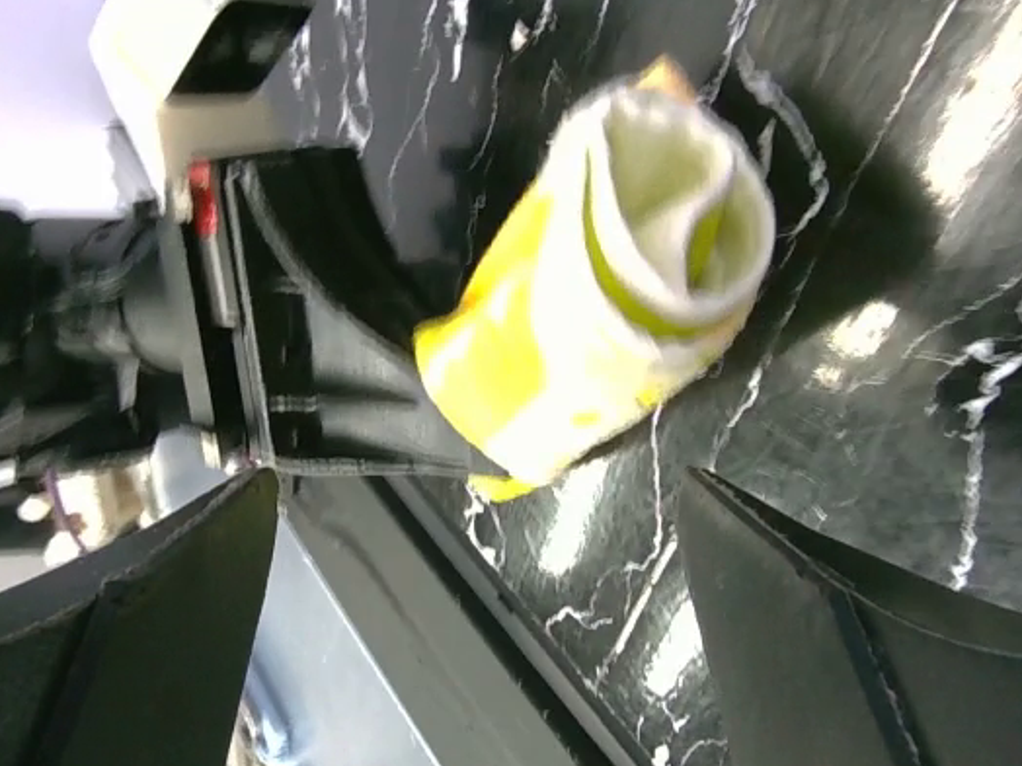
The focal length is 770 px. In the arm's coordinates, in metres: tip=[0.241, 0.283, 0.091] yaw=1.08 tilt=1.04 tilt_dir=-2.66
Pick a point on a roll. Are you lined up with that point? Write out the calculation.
Roll: at (603, 297)
Where the gripper would land if it went straight down: (739, 391)
Gap right in the picture ≈ 0.007 m, after correcting for the viewing angle (in raw pixels, the point is left of the landing spot)
Gap up in the picture ≈ 0.034 m
Picture right, in the arm's axes = (cos(yaw), sin(yaw)) = (cos(1.08), sin(1.08)) = (0.471, 0.882)
Picture up, in the arm's axes = (-sin(yaw), cos(yaw)) = (-0.882, 0.471)
Move = gap right × picture right + gap up × picture up = 0.007 × (0.471, 0.882) + 0.034 × (-0.882, 0.471) = (-0.027, 0.022) m
Target = tip + move = (0.241, 0.283) + (-0.027, 0.022) = (0.214, 0.305) m
Distance to move = √((-0.027)² + 0.022²) = 0.035 m
Lined up (within 0.02 m)? 0.035 ≥ 0.02, so no
